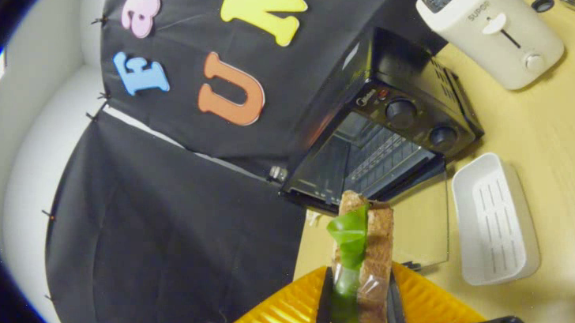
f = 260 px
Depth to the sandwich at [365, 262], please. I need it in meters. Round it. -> 0.11
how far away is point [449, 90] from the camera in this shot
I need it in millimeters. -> 307
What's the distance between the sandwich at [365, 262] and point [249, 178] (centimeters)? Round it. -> 105
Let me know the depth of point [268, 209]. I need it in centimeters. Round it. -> 123
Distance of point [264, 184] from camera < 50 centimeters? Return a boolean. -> False
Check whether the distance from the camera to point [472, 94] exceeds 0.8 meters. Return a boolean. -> False
